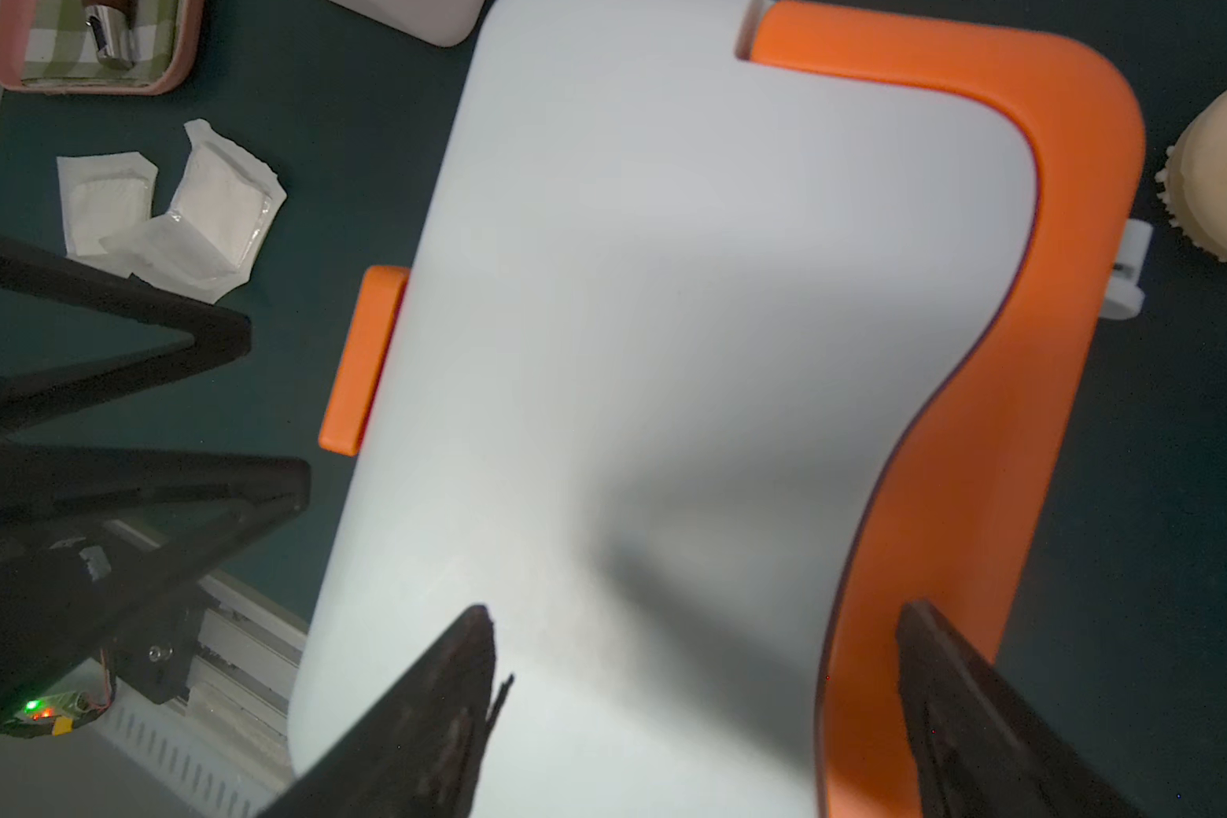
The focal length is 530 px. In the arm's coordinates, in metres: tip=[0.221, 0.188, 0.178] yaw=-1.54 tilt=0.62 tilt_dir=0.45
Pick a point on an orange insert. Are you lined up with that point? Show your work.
Orange insert: pixel (381, 293)
Spot straight below the gripper: (712, 600)
Offset right in the image ≈ -0.092 m
Offset up in the image ≈ 0.066 m
Image right, in the arm's axes = (cos(yaw), sin(yaw)) = (cos(-1.54), sin(-1.54)) = (0.031, -1.000)
Image up, in the arm's axes = (-sin(yaw), cos(yaw)) = (1.000, 0.031)
Move = offset right · image right + offset up · image up = -0.092 · (0.031, -1.000) + 0.066 · (1.000, 0.031) = (0.063, 0.094) m
Target = tip + move = (0.221, 0.188) + (0.063, 0.094) = (0.284, 0.282) m
Distance to move = √(0.063² + 0.094²) = 0.113 m
Lined up (within 0.02 m)? 0.113 ≥ 0.02, so no
